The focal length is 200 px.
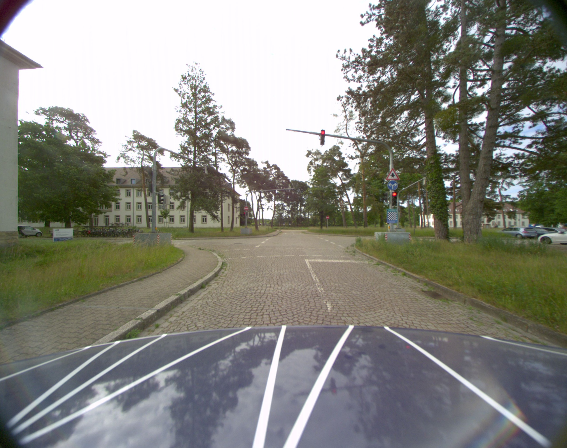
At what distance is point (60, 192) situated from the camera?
24072mm

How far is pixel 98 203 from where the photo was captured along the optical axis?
1027 inches

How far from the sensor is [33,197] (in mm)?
21466

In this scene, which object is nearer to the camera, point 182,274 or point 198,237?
point 182,274

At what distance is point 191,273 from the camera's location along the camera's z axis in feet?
22.2

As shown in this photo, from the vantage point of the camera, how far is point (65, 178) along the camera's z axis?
957 inches

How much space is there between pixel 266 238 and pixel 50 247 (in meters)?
17.7

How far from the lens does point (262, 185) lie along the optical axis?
31.7 metres

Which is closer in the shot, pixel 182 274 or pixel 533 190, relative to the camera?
pixel 182 274

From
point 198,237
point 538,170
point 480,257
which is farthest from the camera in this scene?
point 198,237

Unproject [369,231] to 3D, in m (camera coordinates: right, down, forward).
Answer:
(13.14, 0.77, 30.88)

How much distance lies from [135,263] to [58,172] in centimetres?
2579

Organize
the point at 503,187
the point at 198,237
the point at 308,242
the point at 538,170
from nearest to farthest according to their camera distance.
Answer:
the point at 538,170 < the point at 308,242 < the point at 198,237 < the point at 503,187

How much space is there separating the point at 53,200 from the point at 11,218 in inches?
446

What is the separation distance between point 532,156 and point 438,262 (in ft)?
32.2

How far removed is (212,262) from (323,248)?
796 cm

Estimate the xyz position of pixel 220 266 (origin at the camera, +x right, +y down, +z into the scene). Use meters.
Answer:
(-2.66, 1.65, 8.27)

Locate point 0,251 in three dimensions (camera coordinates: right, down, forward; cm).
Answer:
(-1619, 144, 1134)

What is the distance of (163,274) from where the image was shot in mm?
6415

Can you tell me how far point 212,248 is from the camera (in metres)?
15.0

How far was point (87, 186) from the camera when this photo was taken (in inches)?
904

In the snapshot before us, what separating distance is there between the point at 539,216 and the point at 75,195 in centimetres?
12660

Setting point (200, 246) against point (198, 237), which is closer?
point (200, 246)
